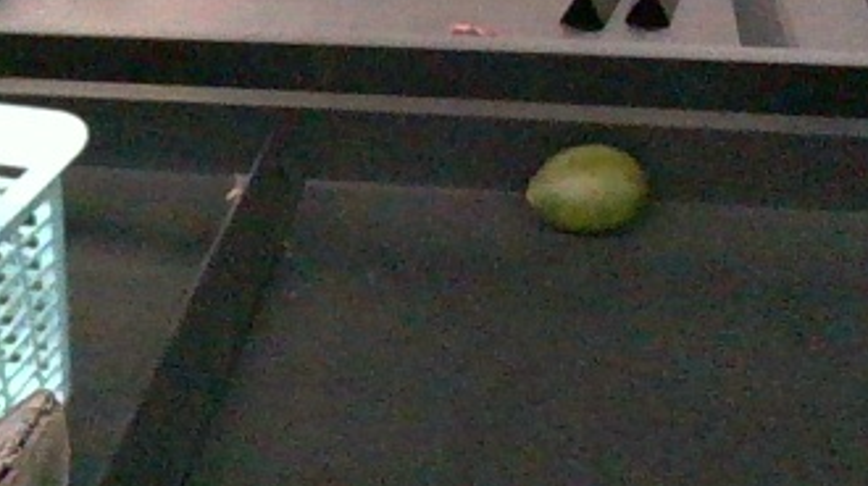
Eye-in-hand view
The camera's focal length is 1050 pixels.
### After a horizontal flip (left swapped with right), which half of the image would the part of the dark shelf tray @ (653, 426) be in, left or right?
left

### Left or right: which direction should I push the lemon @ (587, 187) to widen its gap from the photo's centre line?
right

